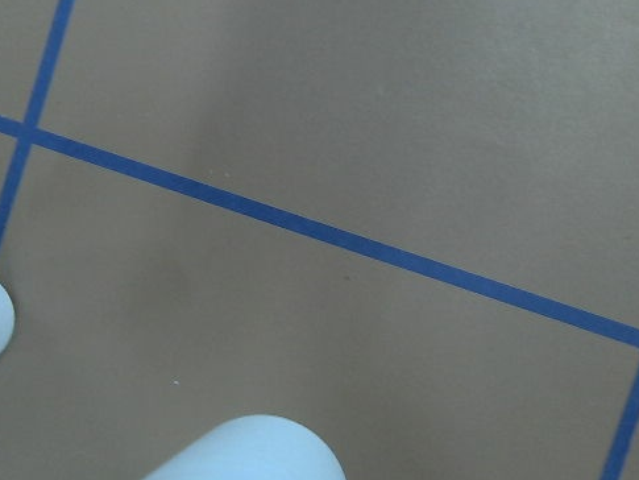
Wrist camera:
What is the distance between the camera and point [145, 128]? In mm, please. Return JSON.
Answer: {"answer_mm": 373}
Find the distance between point [260, 141] and the camera. In mm, please. Return JSON.
Answer: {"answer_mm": 367}
How far away does point [305, 303] sit from the point where this was shot? In mm, please. Return JSON.
Answer: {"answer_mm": 360}
What's the distance from my viewpoint to point [521, 149]? In mm, please. Return JSON.
Answer: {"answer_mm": 354}
What distance is point [152, 169] from the camera at? In mm, please. Return JSON.
Answer: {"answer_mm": 371}
